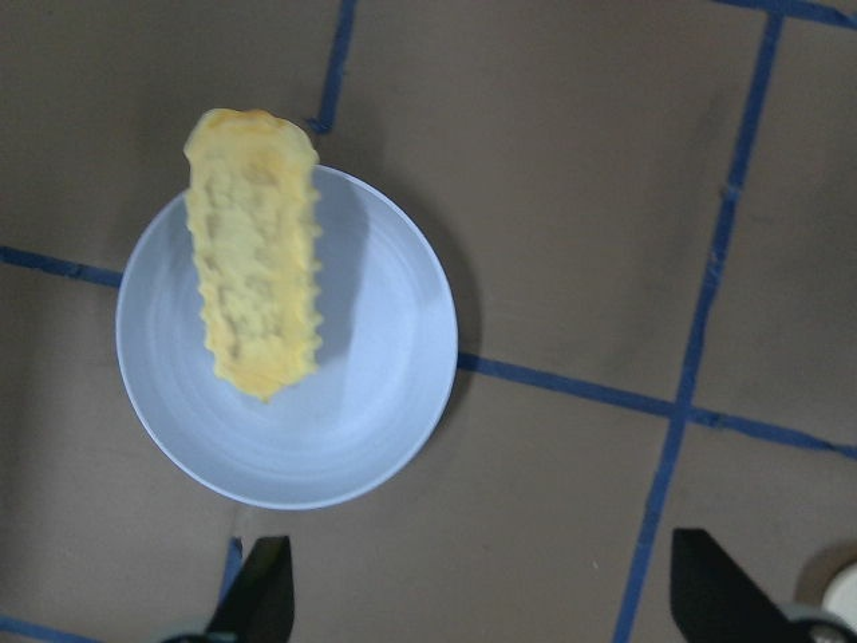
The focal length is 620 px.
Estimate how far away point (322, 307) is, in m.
0.38
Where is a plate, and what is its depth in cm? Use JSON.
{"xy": [370, 417], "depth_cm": 37.8}
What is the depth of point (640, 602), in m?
0.38
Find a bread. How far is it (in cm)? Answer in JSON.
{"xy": [255, 275], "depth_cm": 32.4}
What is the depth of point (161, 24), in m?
0.37
